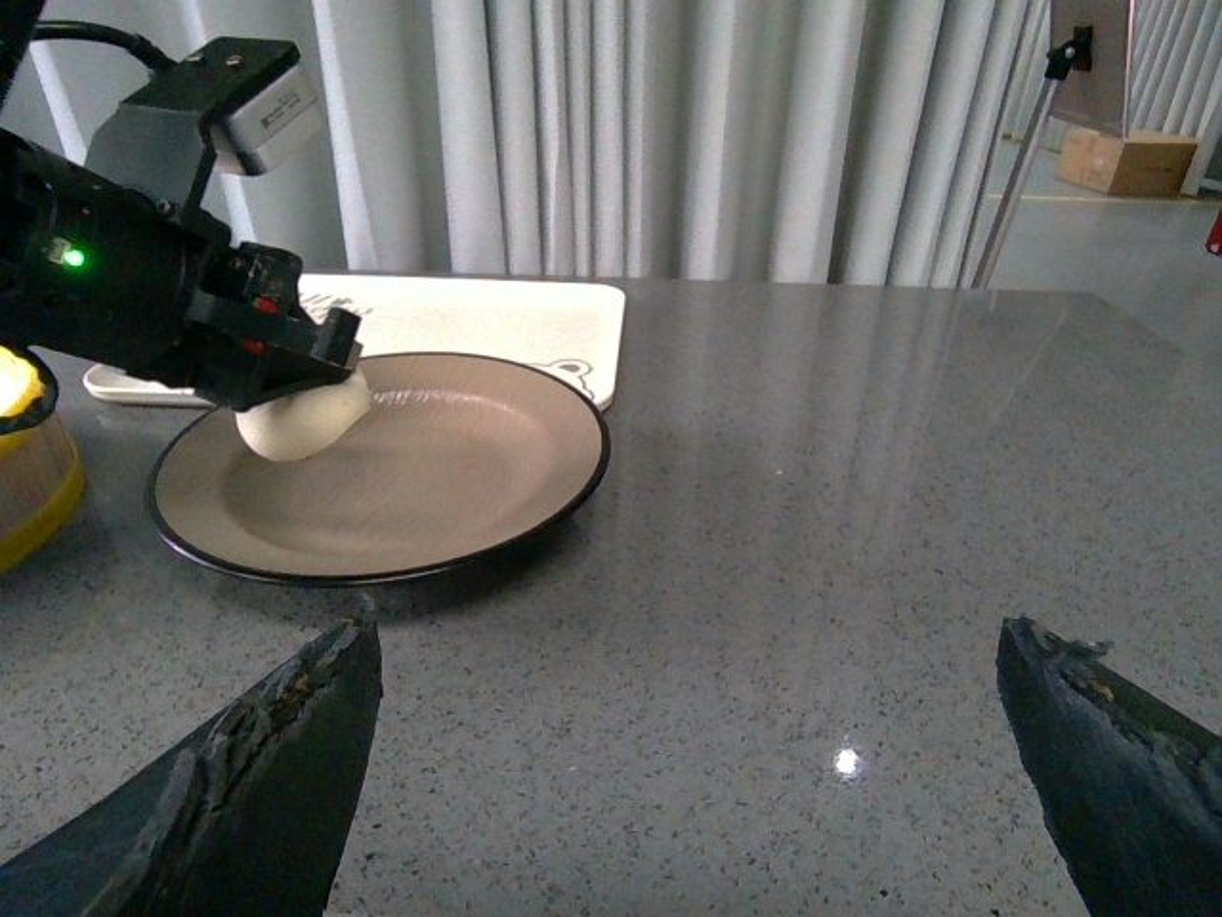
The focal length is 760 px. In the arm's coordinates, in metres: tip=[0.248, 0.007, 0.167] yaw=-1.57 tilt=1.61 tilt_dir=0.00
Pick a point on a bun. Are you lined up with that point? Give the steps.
Bun: at (300, 421)
Where the gripper would land if lowered straight down: below the picture
Offset right in the picture ≈ -0.154 m
Offset up in the picture ≈ 0.243 m
Picture right, in the arm's axes = (cos(yaw), sin(yaw)) = (cos(-1.57), sin(-1.57)) = (0.001, -1.000)
Picture up, in the arm's axes = (-sin(yaw), cos(yaw)) = (1.000, 0.001)
Move = offset right × picture right + offset up × picture up = -0.154 × (0.001, -1.000) + 0.243 × (1.000, 0.001) = (0.243, 0.154) m
Goal = tip + move = (0.248, 0.007) + (0.243, 0.154) = (0.491, 0.161) m
Distance to move = √(0.243² + 0.154²) = 0.288 m
Lined up (within 0.02 m)? 0.288 ≥ 0.02, so no
